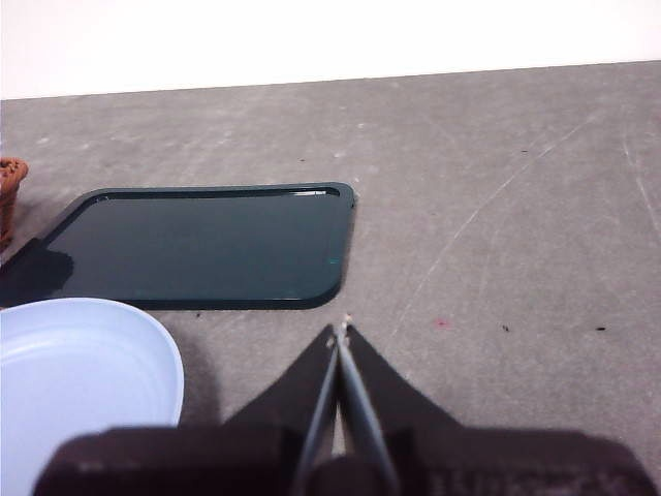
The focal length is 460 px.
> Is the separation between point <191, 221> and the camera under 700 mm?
yes
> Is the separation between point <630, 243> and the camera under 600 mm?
yes
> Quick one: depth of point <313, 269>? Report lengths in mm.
about 343 mm
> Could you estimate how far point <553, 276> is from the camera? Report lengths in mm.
about 320 mm
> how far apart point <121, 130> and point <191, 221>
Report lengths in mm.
about 317 mm
